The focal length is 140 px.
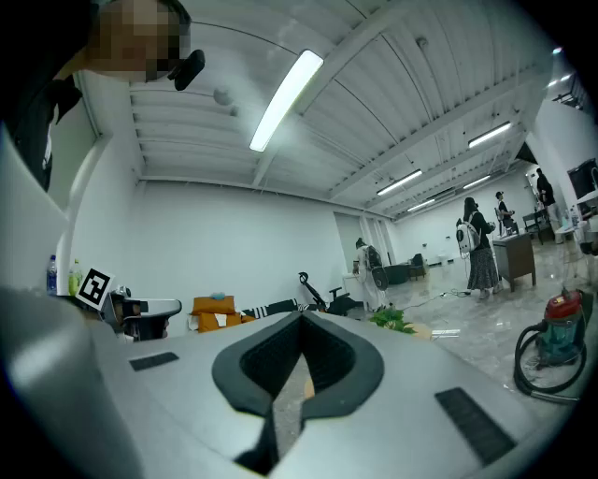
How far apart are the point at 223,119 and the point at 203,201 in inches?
50.18

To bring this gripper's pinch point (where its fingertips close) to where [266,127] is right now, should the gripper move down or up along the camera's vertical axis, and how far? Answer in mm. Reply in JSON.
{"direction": "up", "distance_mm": 1214}

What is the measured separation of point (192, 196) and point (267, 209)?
1315 mm

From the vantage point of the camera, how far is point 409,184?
3187 mm

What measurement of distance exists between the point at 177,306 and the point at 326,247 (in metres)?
3.034

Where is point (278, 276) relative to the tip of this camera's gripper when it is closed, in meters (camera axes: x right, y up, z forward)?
(-0.370, -0.545, 2.212)

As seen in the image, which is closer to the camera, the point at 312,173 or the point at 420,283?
the point at 312,173

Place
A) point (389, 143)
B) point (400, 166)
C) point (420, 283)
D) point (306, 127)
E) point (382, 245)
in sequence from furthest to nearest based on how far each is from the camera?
point (382, 245)
point (420, 283)
point (400, 166)
point (389, 143)
point (306, 127)

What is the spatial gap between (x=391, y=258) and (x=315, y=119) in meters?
5.004

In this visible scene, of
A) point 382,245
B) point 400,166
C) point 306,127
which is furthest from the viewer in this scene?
point 382,245

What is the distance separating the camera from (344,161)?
2392mm

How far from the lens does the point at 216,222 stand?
2012mm

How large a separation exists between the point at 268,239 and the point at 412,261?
4.665 metres

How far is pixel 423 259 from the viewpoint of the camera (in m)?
3.884

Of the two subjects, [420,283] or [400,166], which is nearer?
[400,166]

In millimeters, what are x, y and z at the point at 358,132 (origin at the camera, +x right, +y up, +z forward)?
(871, 1659, 1758)

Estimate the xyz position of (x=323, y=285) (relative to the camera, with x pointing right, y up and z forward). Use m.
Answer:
(0.454, -0.908, 2.761)

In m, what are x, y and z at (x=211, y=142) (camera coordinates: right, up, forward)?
(-1.232, 1.351, 1.515)

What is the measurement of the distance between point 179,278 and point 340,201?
3837mm

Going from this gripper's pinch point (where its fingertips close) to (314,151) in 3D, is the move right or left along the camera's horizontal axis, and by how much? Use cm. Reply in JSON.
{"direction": "right", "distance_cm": 22.2}

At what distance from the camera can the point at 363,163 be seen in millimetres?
2484

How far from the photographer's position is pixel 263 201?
2581 millimetres

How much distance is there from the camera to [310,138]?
5.999 feet

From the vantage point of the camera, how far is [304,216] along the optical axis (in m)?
3.035

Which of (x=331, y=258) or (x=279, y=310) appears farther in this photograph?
(x=331, y=258)

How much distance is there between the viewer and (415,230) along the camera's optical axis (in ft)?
14.681

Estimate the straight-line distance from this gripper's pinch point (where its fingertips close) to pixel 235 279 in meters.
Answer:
2.133
